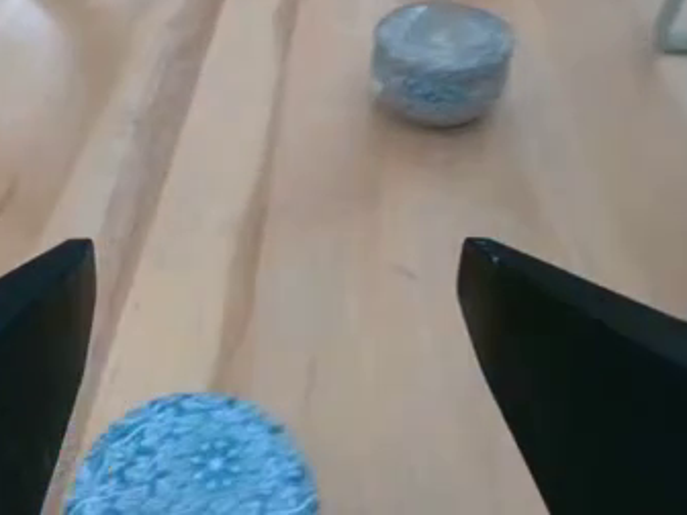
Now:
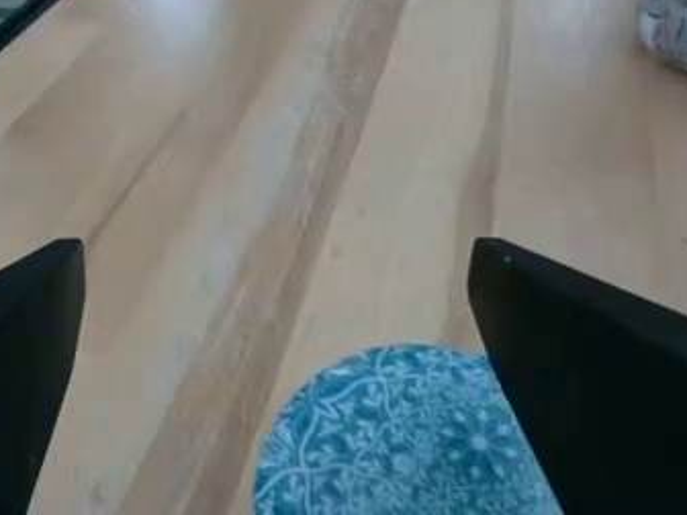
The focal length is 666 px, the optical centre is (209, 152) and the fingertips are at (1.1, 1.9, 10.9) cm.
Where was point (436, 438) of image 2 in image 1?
[187, 464]
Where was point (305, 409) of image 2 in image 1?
[101, 453]
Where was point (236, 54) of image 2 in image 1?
[58, 125]
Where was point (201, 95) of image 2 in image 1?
[28, 167]
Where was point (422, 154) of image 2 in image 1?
[208, 212]
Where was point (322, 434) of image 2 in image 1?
[110, 470]
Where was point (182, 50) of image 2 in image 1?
[11, 122]
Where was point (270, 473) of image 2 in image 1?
[73, 503]
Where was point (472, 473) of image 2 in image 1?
[209, 486]
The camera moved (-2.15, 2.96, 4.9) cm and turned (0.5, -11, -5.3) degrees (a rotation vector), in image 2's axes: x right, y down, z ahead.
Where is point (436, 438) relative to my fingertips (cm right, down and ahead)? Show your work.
Match in image 1: (187, 464)
Lens distortion: small
Corrected for the turn = (187, 464) rotated by (-0.5, 11, 5.3) degrees = (286, 476)
Shift in x = 286 − 436 = -150 px
Pixels from centre = 286 − 209 = 77 px
Depth = (focal length × move right − pixels from centre × move ahead) ÷ shift = (666 × (-2.15) − 77 × 4.9) ÷ (-150) = (-1431.9 − 377.3) ÷ (-150) = -1809.2 ÷ (-150) = 12.1 cm
Right of the camera = (x − centre x) × depth ÷ focal length = (436 − 209) × 12.1 ÷ 666 = 4.1 cm
Down from the camera = (y − centre y) × depth ÷ focal length = (438 − 152) × 12.1 ÷ 666 = 5.2 cm
From the fingertips = (right, down, depth) − fingertips = (4.1, 5.2, 12.1) − (1.1, 1.9, 10.9) = (3.0, 3.3, 1.2) cm
Between the fingers? no
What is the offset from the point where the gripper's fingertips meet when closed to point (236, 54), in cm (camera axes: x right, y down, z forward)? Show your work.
Match in image 1: (58, 125)
Lens distortion: small
Corrected for the turn = (58, 125) rotated by (-0.5, 11, 5.3) degrees = (191, 124)
Shift in y = 124 − 54 = 70 px
Pixels from centre = 124 − 152 = -28 px
Depth = (focal length × move down − pixels from centre × move ahead) ÷ shift = (666 × 2.96 − (-28) × 4.9) ÷ 70 = (1971.36 − (-137.2)) ÷ 70 = 2108.56 ÷ 70 = 30.1 cm
Right of the camera = (x − centre x) × depth ÷ focal length = (236 − 209) × 30.1 ÷ 666 = 1.2 cm
Down from the camera = (y − centre y) × depth ÷ focal length = (54 − 152) × 30.1 ÷ 666 = -4.4 cm
From the fingertips = (right, down, depth) − fingertips = (1.2, -4.4, 30.1) − (1.1, 1.9, 10.9) = (0.1, -6.3, 19.2) cm
Between the fingers? no
